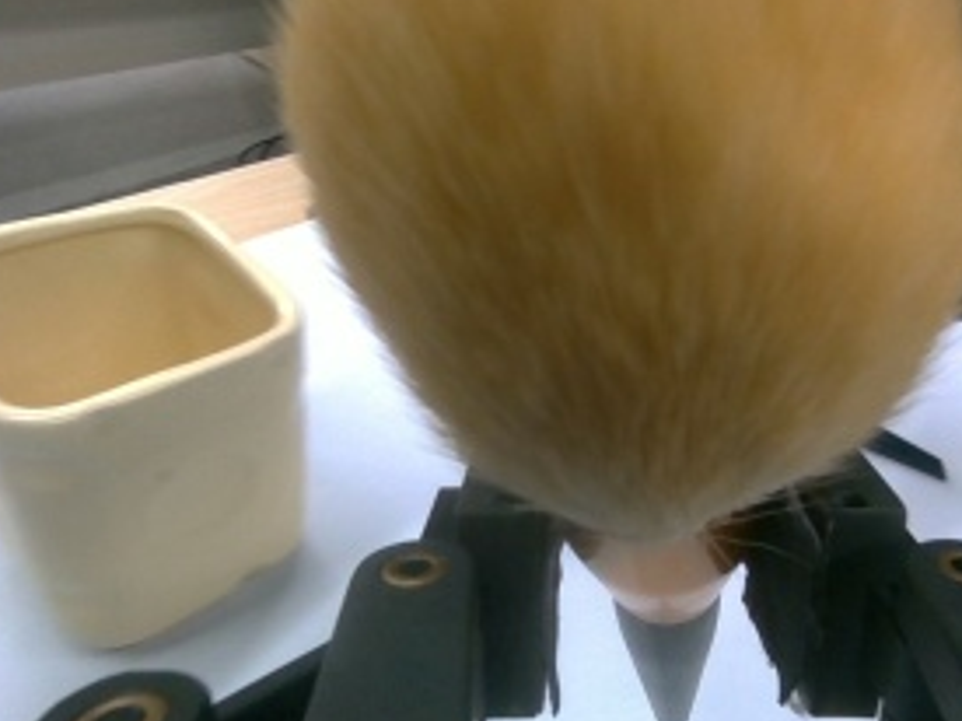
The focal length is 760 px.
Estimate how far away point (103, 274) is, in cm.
23.6
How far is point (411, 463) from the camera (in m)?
0.327
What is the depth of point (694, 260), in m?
0.051
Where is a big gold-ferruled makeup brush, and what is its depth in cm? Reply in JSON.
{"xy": [645, 169], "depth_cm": 4.8}
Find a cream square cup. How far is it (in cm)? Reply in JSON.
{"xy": [99, 334], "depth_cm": 24.6}
